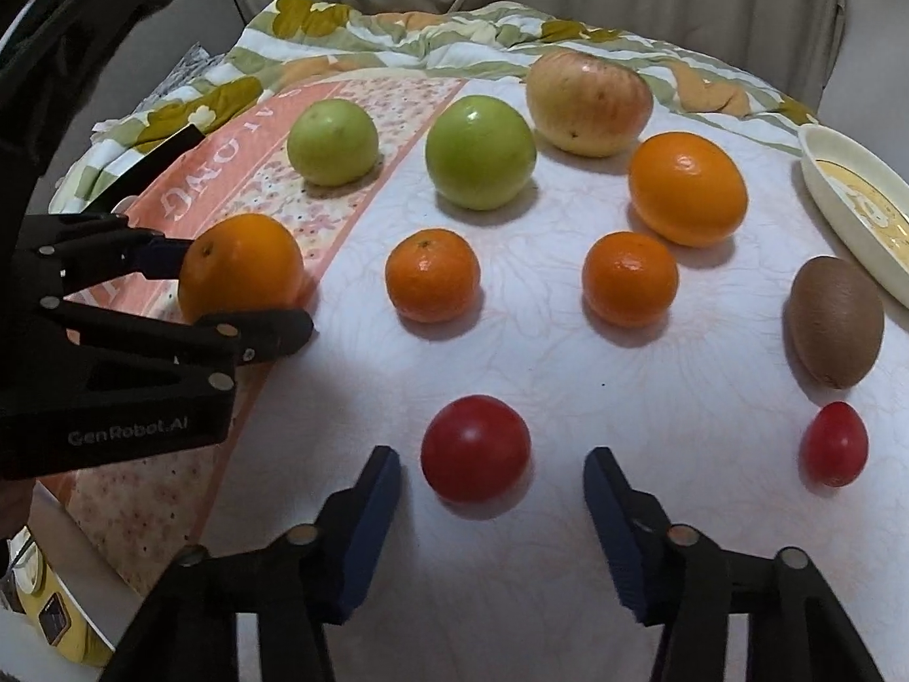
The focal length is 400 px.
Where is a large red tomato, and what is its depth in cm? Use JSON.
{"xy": [476, 448], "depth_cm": 10.6}
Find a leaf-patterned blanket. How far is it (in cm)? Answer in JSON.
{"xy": [383, 41], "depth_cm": 71.4}
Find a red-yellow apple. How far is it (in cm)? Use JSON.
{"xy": [589, 103], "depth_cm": 16.7}
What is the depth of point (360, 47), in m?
0.699
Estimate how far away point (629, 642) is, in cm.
9.5
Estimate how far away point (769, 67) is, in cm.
85.5
